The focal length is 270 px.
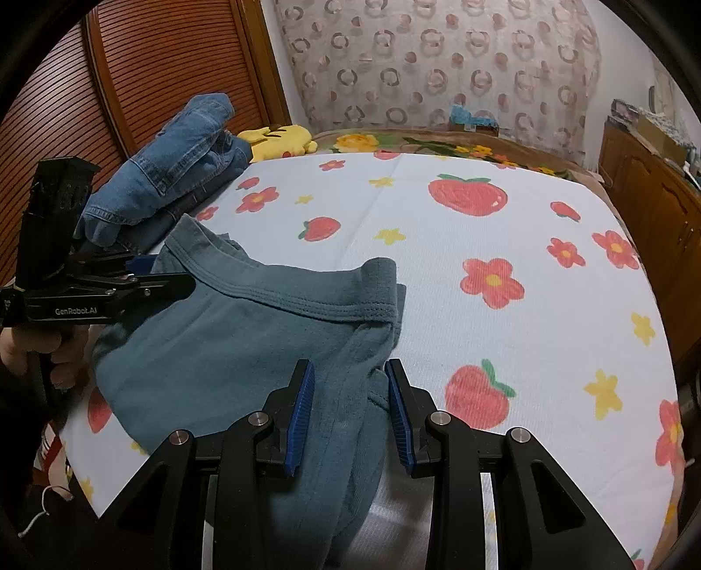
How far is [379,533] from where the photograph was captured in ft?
0.264

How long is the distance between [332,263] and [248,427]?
13.9 cm

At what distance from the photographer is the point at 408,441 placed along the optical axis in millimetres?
72

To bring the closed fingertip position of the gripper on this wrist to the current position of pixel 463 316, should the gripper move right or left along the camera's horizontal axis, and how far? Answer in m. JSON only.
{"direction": "right", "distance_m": 0.063}

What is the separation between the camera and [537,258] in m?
0.167

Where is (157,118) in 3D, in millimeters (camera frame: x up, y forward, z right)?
(584, 571, -628)

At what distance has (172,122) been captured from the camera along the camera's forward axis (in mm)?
254

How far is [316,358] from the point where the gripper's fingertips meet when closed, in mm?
20

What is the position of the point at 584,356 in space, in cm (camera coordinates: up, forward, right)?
(-3.4, 11.4, 13.6)

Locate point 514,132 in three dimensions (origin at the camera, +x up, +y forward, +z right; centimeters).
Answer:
(107.8, 130.7, 106.2)

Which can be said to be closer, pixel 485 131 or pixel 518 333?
pixel 518 333

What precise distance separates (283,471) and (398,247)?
0.544 feet

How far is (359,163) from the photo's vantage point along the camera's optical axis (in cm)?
30.6

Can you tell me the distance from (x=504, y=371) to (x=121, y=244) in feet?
1.232

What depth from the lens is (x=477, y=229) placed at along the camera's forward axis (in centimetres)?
19.6

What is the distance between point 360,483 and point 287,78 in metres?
2.320

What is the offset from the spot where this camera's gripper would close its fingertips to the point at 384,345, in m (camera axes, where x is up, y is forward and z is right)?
(0.014, 0.002, 0.015)

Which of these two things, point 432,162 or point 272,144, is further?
point 272,144

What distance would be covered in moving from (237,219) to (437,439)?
0.907ft

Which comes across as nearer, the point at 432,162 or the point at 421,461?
the point at 421,461

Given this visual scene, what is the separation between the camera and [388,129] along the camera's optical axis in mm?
1193

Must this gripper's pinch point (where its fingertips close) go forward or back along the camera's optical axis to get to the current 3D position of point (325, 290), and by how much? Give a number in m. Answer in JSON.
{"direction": "forward", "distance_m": 0.027}

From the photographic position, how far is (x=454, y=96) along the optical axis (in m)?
1.327

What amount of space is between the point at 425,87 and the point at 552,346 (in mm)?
1903

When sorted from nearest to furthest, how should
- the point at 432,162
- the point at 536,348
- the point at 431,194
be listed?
1. the point at 536,348
2. the point at 431,194
3. the point at 432,162

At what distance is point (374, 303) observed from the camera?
0.140 m

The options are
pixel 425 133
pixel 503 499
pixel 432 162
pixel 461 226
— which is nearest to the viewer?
pixel 503 499
